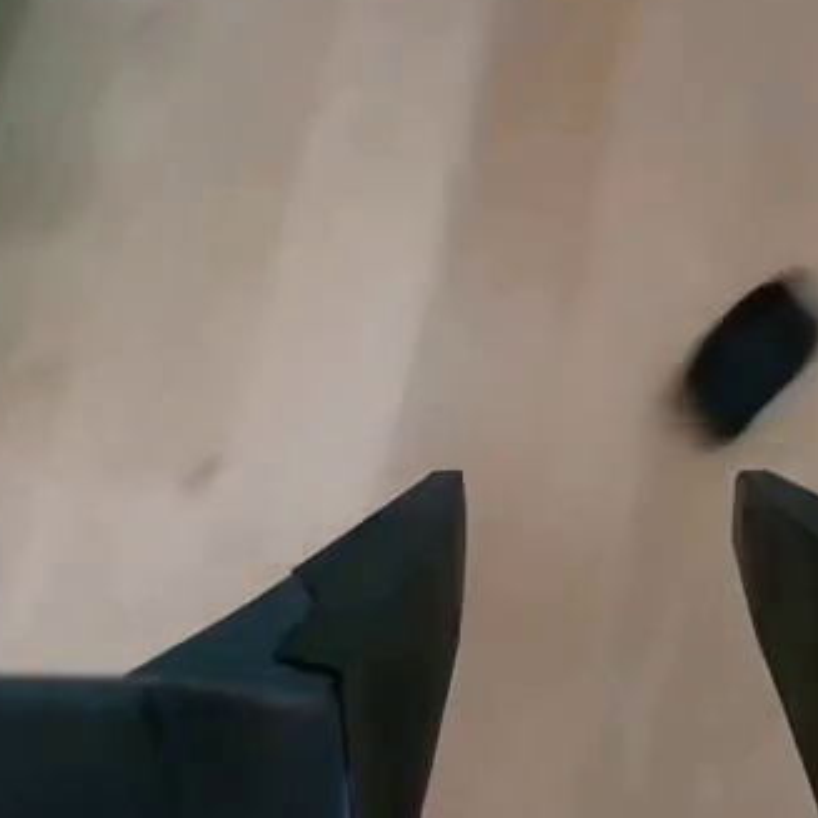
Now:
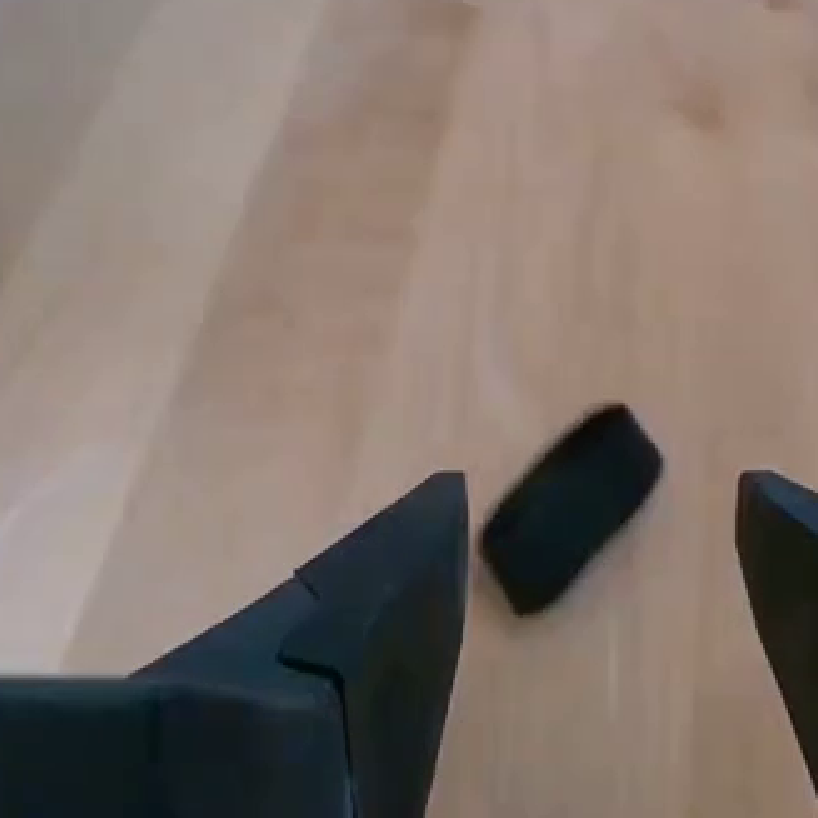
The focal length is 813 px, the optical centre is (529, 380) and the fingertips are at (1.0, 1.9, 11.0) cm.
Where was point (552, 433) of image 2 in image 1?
[739, 292]
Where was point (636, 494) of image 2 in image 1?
[808, 353]
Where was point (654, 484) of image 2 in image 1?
[815, 348]
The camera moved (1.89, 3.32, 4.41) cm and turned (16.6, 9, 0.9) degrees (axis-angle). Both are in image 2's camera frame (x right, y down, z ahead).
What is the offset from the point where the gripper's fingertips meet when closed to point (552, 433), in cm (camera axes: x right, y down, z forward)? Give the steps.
Same point in image 1: (739, 292)
Lens distortion: small
With the camera's turn undone = (739, 292) rotated by (-16.6, -9, -0.9) degrees = (608, 527)
Disparity in y = 527 − 433 = 94 px
Pixels from centre = 527 − 380 = 147 px
Depth = (focal length × move down − pixels from centre × move ahead) / disparity = (813 × 3.32 − 147 × 4.41) / 94 = (2699.16 − 648.27) / 94 = 2050.89 / 94 = 21.8 cm
Right of the camera = (x − centre x) × depth / focal length = (552 − 529) × 21.8 / 813 = 0.6 cm
Down from the camera = (y − centre y) × depth / focal length = (433 − 380) × 21.8 / 813 = 1.4 cm
Offset = (right, down, depth) − fingertips = (0.6, 1.4, 21.8) − (1.0, 1.9, 11.0) = (-0.4, -0.5, 10.8) cm
Between the fingers? no
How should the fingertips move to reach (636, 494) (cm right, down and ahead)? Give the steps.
Same point in image 1: (808, 353)
Lens distortion: small
With the camera's turn undone = (808, 353) rotated by (-16.6, -9, -0.9) degrees = (679, 586)
Disparity in y = 586 − 494 = 92 px
Pixels from centre = 586 − 380 = 206 px
Depth = (focal length × move down − pixels from centre × move ahead) / disparity = (813 × 3.32 − 206 × 4.41) / 92 = (2699.16 − 908.46) / 92 = 1790.7 / 92 = 19.5 cm
Right of the camera = (x − centre x) × depth / focal length = (636 − 529) × 19.5 / 813 = 2.6 cm
Down from the camera = (y − centre y) × depth / focal length = (494 − 380) × 19.5 / 813 = 2.7 cm
Offset = (right, down, depth) − fingertips = (2.6, 2.7, 19.5) − (1.0, 1.9, 11.0) = (1.6, 0.8, 8.5) cm
Between the fingers? no
